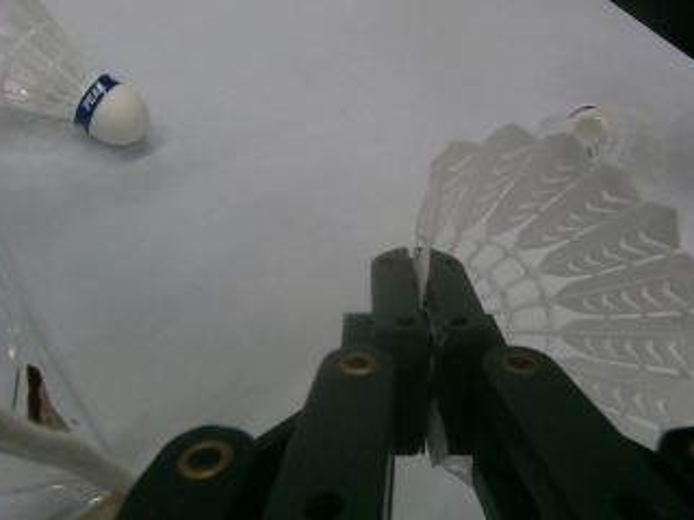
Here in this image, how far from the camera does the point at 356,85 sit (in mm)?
278

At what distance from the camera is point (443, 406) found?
77 millimetres

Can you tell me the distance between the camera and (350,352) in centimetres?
7.6

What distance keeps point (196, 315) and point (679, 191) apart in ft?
1.015

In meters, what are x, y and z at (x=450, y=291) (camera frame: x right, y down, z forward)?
(0.020, 0.006, 0.092)

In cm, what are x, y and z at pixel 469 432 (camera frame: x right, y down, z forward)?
(2.0, 2.8, 7.6)

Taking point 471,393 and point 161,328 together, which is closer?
point 471,393

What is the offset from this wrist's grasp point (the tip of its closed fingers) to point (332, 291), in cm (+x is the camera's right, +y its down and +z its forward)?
(-2.0, 0.6, 8.9)

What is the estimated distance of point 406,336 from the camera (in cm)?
8.1

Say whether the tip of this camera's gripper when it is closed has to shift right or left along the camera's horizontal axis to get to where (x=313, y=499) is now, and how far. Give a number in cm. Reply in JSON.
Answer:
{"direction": "left", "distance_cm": 1.8}

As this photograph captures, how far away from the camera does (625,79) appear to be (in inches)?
14.31

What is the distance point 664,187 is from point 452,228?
0.747 feet

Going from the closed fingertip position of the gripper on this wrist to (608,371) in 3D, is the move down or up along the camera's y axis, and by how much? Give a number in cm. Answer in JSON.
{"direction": "down", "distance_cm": 2.6}

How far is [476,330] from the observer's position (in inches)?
3.10

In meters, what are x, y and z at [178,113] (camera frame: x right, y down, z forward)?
(-0.082, -0.072, 0.233)

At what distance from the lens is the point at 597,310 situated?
14.4 centimetres

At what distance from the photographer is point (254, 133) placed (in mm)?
239

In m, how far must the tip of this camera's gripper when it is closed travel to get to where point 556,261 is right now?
0.067

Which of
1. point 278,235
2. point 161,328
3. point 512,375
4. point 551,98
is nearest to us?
point 512,375

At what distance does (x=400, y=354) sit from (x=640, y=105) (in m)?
0.370

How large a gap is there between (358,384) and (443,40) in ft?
1.047

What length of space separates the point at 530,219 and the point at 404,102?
153mm

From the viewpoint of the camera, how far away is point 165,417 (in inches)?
6.31

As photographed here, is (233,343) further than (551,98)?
No

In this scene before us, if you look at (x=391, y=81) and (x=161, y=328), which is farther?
(x=391, y=81)

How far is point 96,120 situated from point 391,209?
13.4cm

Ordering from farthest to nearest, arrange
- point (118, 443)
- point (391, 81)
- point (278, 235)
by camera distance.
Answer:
point (391, 81)
point (278, 235)
point (118, 443)
